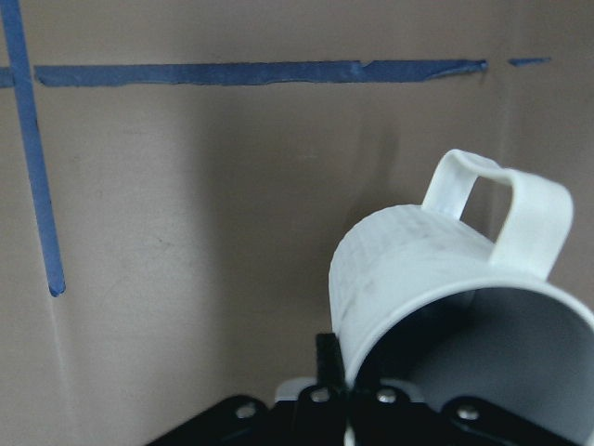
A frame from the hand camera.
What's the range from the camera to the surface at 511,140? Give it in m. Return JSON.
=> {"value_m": 0.216}
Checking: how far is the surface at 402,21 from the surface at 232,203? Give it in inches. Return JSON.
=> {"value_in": 4.8}
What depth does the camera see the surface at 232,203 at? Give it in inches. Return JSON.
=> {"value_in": 9.0}
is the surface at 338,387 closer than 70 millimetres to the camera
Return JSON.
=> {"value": false}
